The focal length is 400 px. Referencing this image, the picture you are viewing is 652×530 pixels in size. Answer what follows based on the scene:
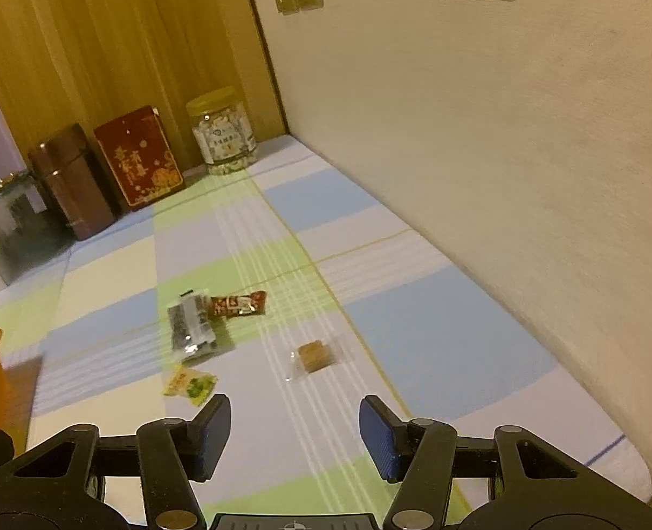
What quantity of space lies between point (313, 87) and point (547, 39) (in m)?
0.443

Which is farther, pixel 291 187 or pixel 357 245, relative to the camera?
pixel 291 187

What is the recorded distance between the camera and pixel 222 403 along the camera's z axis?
12.0 cm

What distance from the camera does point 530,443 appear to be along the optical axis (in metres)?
0.077

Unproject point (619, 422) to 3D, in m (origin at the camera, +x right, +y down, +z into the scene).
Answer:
(0.211, 0.102, 0.213)

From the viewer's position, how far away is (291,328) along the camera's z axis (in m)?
0.356

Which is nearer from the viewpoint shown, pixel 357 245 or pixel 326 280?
pixel 326 280

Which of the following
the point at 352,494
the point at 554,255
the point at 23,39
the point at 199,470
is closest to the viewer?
the point at 199,470

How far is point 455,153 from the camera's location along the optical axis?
1.050 ft

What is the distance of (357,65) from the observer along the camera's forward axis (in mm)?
414

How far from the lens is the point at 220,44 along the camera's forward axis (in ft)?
2.142

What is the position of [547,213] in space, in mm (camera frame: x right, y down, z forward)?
(150, -38, 243)

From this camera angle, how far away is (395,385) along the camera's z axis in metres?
0.287

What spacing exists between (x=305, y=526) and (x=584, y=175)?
0.770 ft

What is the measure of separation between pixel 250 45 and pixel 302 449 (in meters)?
0.697

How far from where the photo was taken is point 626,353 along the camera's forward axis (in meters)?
0.201

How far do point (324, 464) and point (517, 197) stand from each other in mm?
231

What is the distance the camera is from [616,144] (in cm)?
16.7

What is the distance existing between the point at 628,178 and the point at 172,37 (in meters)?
0.717

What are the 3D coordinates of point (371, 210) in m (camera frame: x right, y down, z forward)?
(0.056, -0.067, 0.490)

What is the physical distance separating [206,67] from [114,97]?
0.178 meters

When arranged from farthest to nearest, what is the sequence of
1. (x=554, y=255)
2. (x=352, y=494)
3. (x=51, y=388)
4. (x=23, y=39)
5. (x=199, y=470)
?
(x=23, y=39)
(x=51, y=388)
(x=554, y=255)
(x=352, y=494)
(x=199, y=470)

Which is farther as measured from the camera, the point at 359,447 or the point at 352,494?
the point at 359,447
